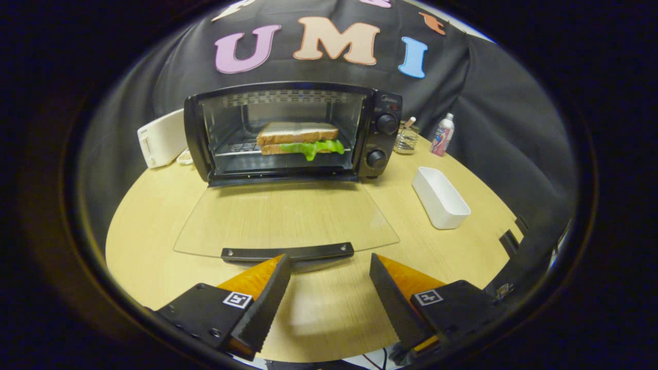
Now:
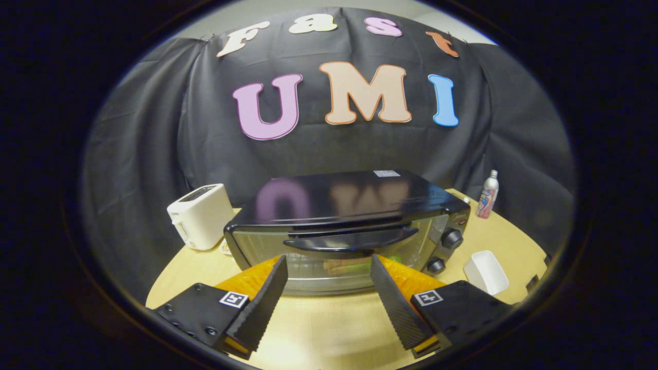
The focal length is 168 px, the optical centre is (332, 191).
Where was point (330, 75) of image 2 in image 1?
[306, 25]
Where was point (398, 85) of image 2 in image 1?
[369, 38]
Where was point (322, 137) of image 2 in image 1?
[287, 70]
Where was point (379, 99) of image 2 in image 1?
[347, 45]
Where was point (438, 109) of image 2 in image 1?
[405, 61]
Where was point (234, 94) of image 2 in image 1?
[216, 42]
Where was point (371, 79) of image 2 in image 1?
[344, 31]
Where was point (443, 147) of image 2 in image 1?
[404, 91]
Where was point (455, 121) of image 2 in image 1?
[421, 75]
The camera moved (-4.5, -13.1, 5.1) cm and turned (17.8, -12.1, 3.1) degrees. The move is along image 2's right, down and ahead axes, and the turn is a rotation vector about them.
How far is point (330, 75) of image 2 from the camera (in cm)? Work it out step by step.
Same point in image 1: (306, 25)
Lens distortion: too large to triangulate
Depth by eye ≈ 48.2 cm
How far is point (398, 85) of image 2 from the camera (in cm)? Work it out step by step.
Same point in image 1: (369, 38)
Lens distortion: too large to triangulate
Depth by eye ≈ 51.3 cm
